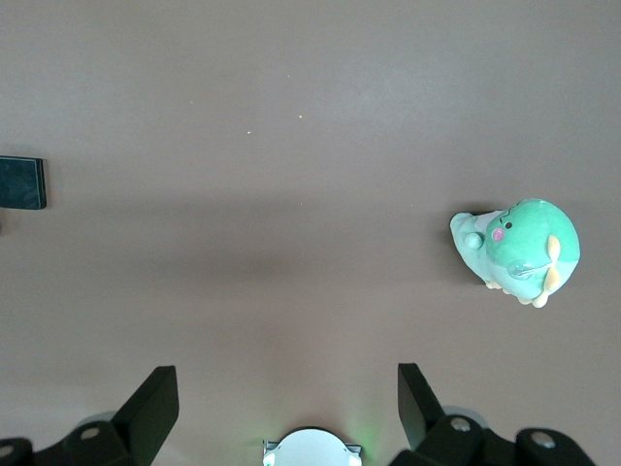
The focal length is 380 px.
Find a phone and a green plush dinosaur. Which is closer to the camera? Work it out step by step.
Phone: at (21, 183), depth ~ 59.9 cm
Green plush dinosaur: at (519, 252), depth ~ 43.9 cm
Depths: 43.9 < 59.9
Answer: green plush dinosaur
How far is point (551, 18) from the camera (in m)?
0.528
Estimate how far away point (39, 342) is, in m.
0.684
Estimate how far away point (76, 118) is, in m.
0.585
